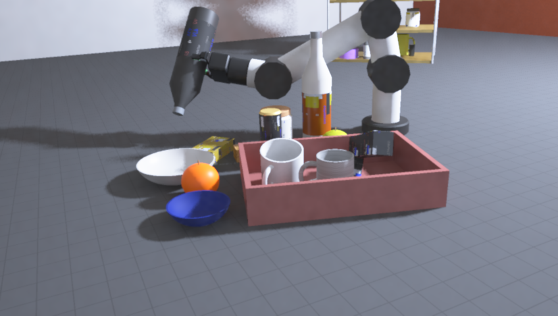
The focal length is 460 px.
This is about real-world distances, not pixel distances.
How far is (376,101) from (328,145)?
0.300m

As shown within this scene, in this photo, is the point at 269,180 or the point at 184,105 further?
the point at 184,105

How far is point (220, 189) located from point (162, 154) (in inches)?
8.32

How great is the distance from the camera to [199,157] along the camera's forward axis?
1.117 m

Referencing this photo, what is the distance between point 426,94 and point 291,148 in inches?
37.84

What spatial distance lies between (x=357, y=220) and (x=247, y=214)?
0.202m

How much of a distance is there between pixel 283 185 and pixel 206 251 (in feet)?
0.580

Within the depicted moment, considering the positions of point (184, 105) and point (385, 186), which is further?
point (184, 105)

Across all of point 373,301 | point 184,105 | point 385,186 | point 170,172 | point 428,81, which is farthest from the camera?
point 428,81

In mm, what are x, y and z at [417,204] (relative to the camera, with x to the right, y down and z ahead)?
(263, 88, 873)

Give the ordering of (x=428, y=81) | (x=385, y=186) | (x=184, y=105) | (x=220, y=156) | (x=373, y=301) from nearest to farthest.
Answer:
(x=373, y=301)
(x=385, y=186)
(x=220, y=156)
(x=184, y=105)
(x=428, y=81)

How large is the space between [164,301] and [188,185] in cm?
31.4

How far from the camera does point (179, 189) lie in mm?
1008

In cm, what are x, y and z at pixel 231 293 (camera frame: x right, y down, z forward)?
(-6.7, 19.4, 65.6)

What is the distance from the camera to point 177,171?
109.7 centimetres

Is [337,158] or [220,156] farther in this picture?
[220,156]

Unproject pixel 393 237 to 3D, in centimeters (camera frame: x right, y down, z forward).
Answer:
(19.5, 13.5, 78.5)

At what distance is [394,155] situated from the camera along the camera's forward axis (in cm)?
110.3

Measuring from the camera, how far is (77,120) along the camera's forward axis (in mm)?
1587

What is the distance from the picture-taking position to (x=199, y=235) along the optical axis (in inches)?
32.11

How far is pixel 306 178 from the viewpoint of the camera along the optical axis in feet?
3.377

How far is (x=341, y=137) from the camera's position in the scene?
1.074 m

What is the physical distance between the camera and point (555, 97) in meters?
1.642
